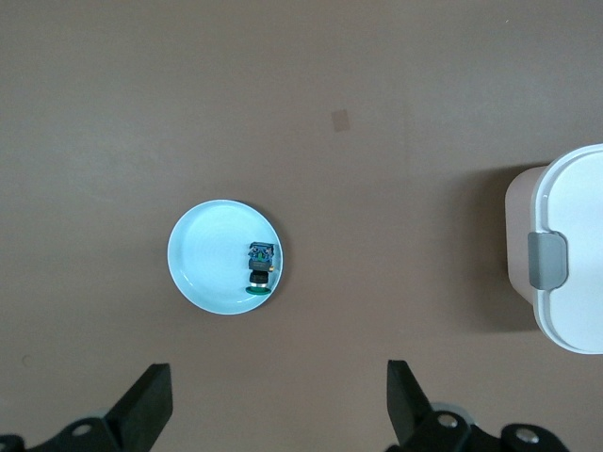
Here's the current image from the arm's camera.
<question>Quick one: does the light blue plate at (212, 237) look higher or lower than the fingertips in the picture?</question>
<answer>In the picture, the light blue plate at (212, 237) appears higher than the fingertips.</answer>
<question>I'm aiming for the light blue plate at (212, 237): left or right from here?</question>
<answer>Left.</answer>
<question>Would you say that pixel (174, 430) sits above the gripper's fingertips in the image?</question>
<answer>No.</answer>
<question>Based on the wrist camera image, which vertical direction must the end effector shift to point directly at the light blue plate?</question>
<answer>Go up.</answer>
